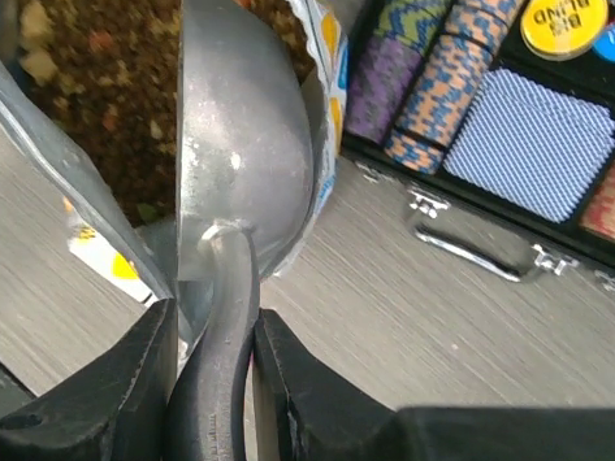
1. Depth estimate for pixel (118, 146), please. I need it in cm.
32.1 cm or so.
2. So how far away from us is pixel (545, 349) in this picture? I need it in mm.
Looks like 463 mm.
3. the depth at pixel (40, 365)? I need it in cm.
About 48.2 cm.
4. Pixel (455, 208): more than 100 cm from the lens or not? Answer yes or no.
no
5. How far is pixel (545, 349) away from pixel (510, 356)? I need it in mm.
Straight line: 26 mm.
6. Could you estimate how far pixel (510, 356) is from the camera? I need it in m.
Somewhere near 0.464 m.
